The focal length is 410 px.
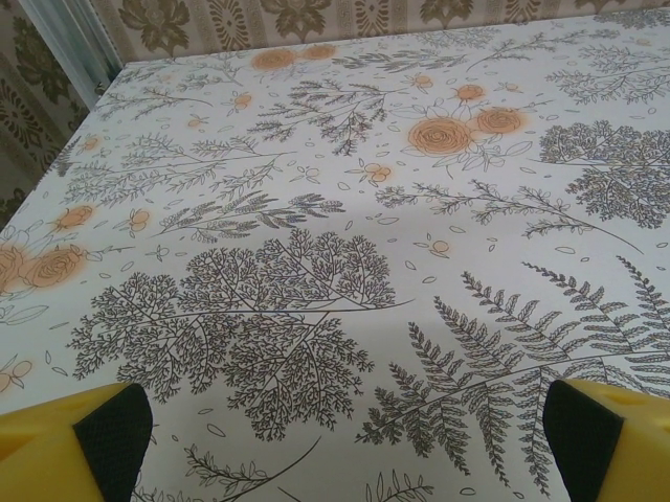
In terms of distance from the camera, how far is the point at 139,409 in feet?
0.298

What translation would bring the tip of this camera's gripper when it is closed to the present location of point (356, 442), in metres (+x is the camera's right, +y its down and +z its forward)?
(0.005, 0.037, 0.058)

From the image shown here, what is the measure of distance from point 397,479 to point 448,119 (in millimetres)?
220

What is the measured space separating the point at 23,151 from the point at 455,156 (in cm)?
35.8

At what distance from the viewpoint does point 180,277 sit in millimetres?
212

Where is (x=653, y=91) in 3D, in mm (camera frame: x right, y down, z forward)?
(209, -106, 268)

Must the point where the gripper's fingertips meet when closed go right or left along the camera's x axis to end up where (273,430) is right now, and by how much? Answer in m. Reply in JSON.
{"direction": "left", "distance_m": 0.027}

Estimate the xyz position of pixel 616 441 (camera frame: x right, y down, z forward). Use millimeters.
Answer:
(49, 33, 71)

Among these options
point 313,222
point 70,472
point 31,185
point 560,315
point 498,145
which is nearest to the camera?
point 70,472

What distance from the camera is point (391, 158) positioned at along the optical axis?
0.833 feet

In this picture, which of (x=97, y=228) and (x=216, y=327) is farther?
(x=97, y=228)

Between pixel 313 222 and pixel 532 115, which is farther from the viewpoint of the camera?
pixel 532 115

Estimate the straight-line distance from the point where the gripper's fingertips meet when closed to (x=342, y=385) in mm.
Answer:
75

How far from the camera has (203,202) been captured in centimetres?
24.7

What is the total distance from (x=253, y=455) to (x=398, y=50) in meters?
0.323

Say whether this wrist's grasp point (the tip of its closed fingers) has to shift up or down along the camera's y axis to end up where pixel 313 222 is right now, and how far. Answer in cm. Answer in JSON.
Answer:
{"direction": "up", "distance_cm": 5.1}

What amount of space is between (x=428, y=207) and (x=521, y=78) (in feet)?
0.492

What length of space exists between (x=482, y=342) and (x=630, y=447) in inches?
4.11

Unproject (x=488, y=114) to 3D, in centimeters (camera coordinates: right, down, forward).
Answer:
(10.1, -9.2, 27.2)

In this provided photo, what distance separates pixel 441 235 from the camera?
210 mm

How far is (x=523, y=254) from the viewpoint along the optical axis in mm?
197

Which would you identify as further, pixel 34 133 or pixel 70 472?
pixel 34 133

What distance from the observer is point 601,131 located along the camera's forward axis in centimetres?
24.8

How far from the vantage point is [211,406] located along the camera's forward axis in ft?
0.545

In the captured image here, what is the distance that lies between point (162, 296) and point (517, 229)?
0.183 m

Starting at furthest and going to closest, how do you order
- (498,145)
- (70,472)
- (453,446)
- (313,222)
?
(498,145) → (313,222) → (453,446) → (70,472)

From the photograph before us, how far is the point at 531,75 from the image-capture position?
296 millimetres
